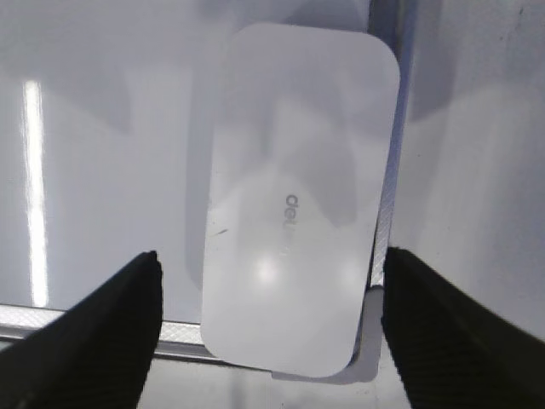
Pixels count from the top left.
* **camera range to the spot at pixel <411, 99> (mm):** 176
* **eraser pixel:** <298, 205>
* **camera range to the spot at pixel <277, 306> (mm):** 159
